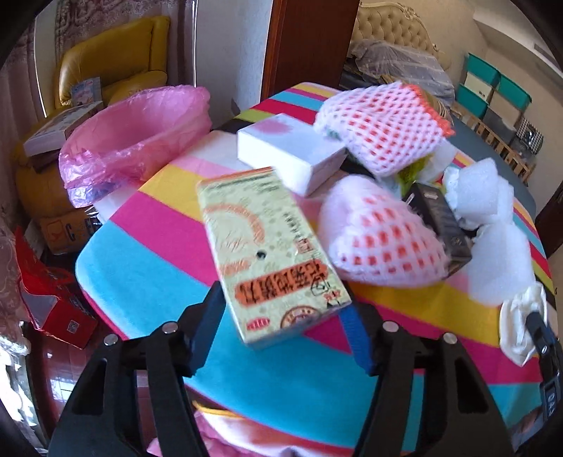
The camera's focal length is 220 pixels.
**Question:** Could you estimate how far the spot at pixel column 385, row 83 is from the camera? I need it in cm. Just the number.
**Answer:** 108.0

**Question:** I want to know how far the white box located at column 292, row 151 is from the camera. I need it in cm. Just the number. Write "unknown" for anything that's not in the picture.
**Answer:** 17.6

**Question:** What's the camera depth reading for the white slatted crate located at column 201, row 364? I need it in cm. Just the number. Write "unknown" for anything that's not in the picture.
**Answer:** unknown

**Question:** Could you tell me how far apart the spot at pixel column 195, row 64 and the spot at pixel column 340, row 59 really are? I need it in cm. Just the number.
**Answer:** 102.0

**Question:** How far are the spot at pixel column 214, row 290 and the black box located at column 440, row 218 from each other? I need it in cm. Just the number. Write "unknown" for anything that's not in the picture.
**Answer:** 17.7

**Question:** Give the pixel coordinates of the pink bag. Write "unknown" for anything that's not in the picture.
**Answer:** column 134, row 137

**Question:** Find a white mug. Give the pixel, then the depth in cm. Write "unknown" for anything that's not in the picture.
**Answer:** unknown

